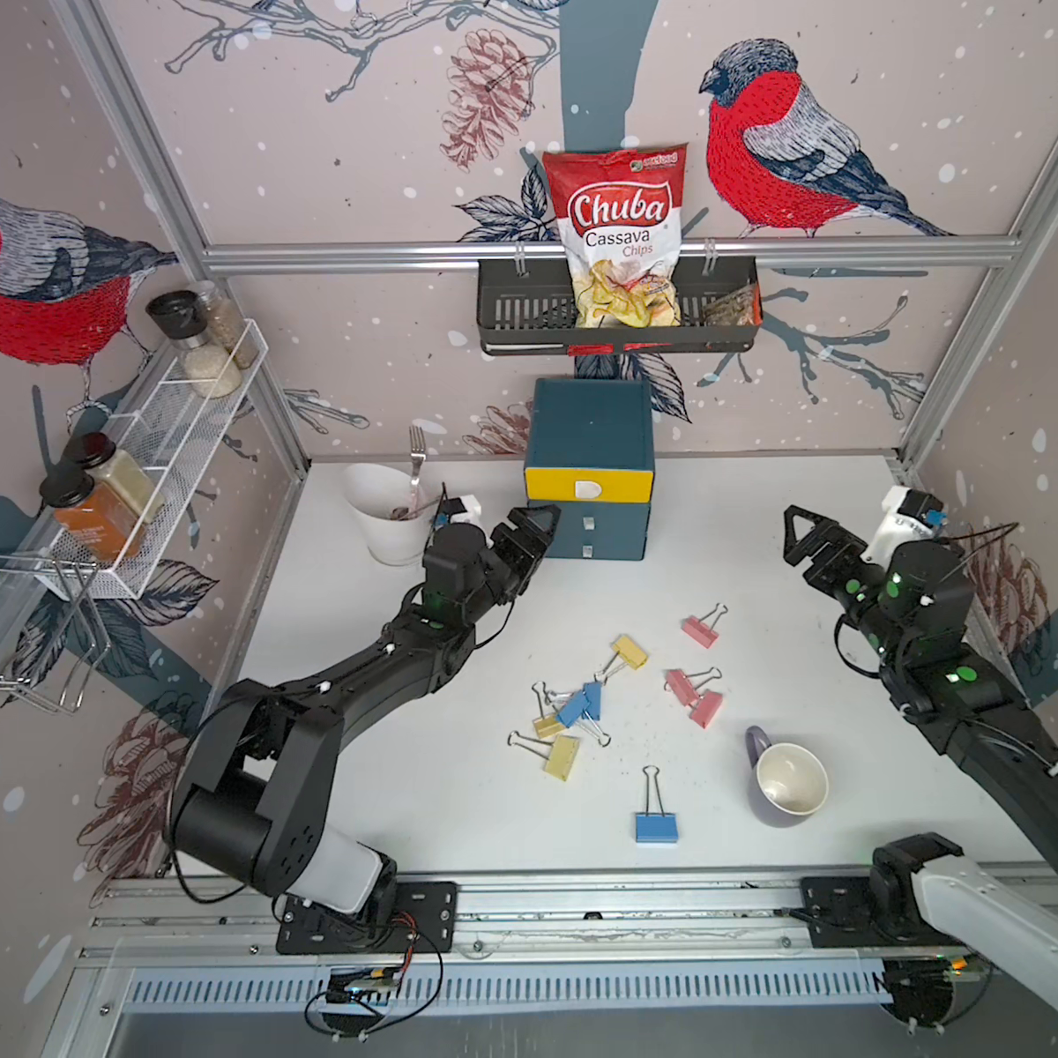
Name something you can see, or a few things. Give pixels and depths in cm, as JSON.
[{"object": "yellow top drawer", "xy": [539, 484], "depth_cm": 93.2}, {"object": "blue binder clip", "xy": [577, 702], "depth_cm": 90.5}, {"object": "orange spice jar", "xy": [100, 522], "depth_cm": 65.4}, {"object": "chrome wire rack", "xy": [78, 700], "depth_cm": 64.5}, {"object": "yellow binder clip", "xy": [562, 755], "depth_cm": 85.9}, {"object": "yellow spice jar", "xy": [119, 470], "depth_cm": 67.6}]
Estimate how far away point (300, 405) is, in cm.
119.2
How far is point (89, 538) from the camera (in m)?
0.660
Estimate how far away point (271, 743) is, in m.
0.498
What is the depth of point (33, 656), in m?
0.688
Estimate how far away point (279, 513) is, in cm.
121.5
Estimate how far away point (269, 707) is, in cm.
48.4
